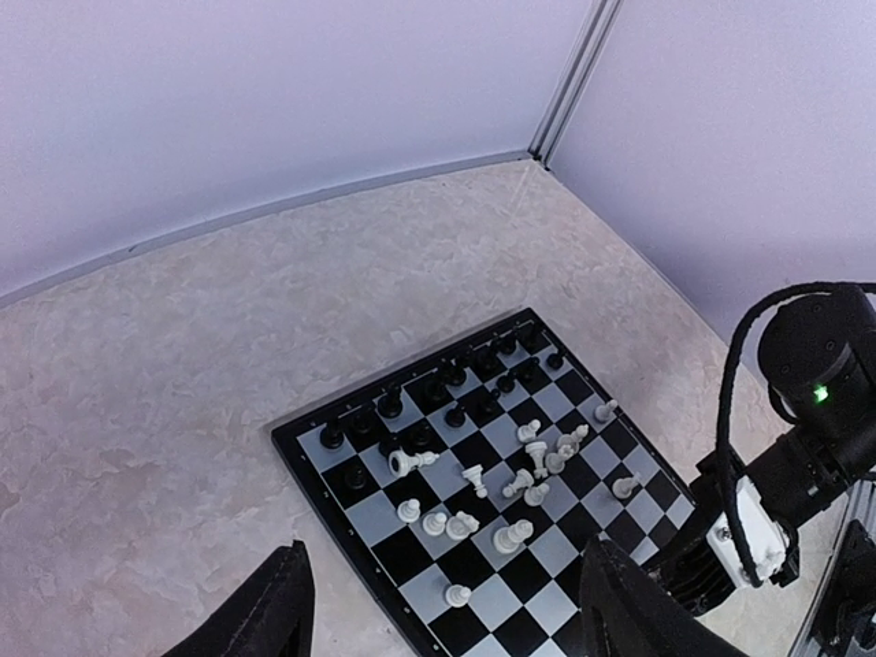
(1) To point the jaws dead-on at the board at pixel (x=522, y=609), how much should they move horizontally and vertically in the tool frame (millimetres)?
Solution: 57 right and 218 down
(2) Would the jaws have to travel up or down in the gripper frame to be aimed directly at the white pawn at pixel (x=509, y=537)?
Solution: down
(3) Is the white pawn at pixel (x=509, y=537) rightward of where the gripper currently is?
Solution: yep
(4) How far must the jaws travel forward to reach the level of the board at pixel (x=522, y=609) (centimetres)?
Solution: 11.7
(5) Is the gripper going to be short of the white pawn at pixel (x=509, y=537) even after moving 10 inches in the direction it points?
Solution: nope
